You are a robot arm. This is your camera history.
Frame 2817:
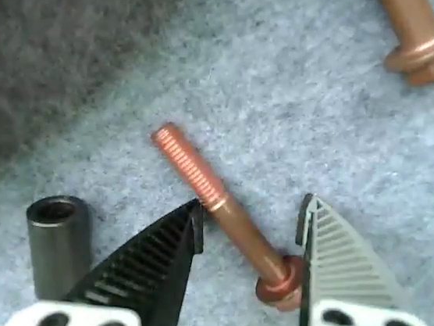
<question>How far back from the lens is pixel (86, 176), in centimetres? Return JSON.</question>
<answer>{"result_cm": 13.5}</answer>
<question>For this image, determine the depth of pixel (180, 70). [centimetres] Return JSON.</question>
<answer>{"result_cm": 11.7}</answer>
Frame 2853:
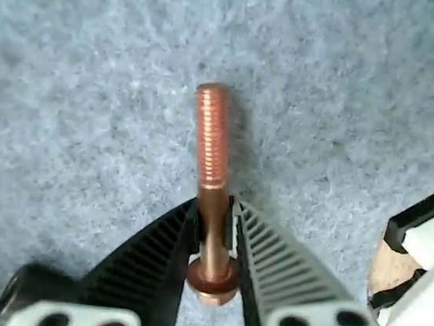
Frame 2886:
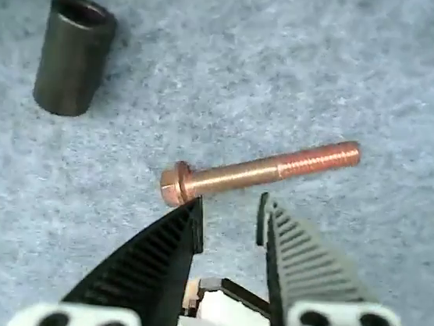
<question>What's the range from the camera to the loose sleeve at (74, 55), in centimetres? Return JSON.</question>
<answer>{"result_cm": 10.4}</answer>
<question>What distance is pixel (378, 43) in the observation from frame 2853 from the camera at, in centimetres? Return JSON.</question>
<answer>{"result_cm": 11.5}</answer>
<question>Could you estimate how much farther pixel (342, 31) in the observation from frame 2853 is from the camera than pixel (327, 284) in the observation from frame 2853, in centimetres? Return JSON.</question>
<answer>{"result_cm": 2.3}</answer>
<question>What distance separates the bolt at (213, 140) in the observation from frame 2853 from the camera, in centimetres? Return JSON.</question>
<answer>{"result_cm": 11.5}</answer>
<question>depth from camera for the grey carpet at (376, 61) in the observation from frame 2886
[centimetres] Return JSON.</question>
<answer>{"result_cm": 10.7}</answer>
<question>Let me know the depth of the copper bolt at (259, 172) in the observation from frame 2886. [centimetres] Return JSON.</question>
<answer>{"result_cm": 13.8}</answer>
